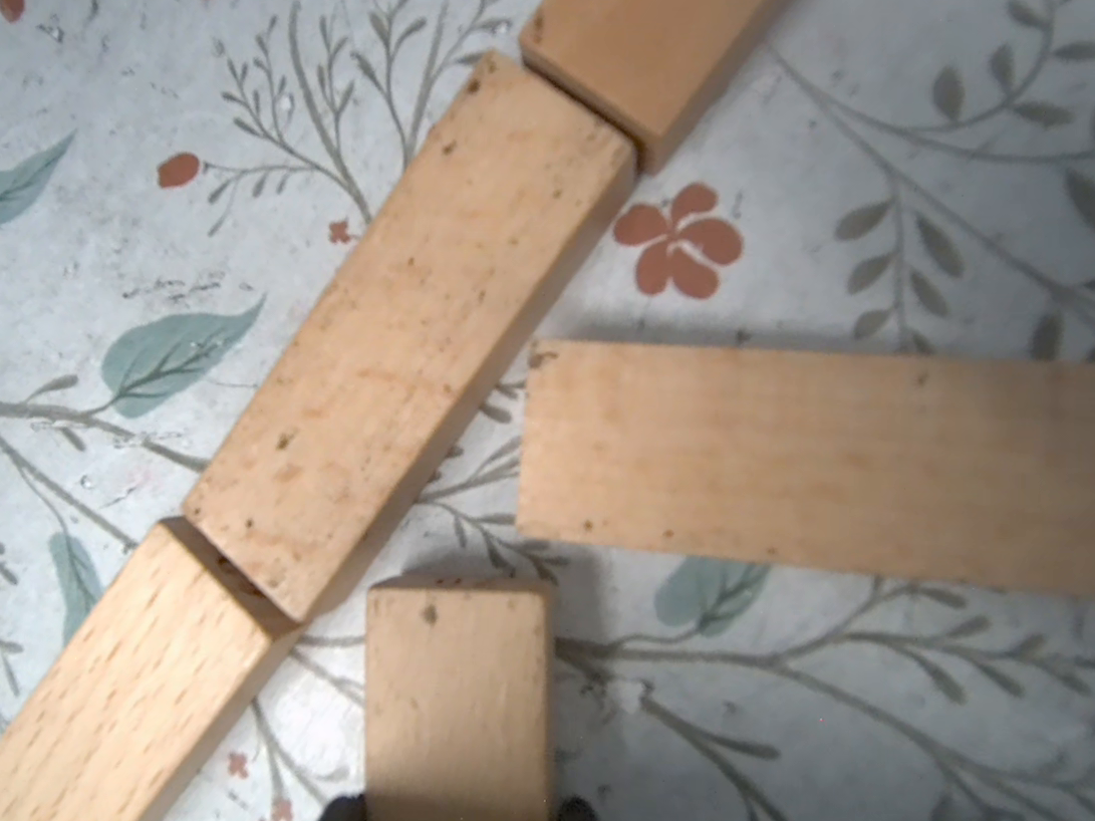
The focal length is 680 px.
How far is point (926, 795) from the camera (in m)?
0.089
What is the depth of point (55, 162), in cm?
12.3
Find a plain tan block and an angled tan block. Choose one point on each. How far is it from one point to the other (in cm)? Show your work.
Plain tan block: pixel (506, 199), depth ~ 9.0 cm
Angled tan block: pixel (178, 646), depth ~ 9.7 cm
Difference across the image ~ 7.4 cm
Depth difference = 9.7 - 9.0 = 0.7 cm
Straight-line distance = sqrt(difference across the image**2 + depth difference**2) = sqrt(7.4**2 + 0.7**2) = 7.4 cm
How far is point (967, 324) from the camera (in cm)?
9.1
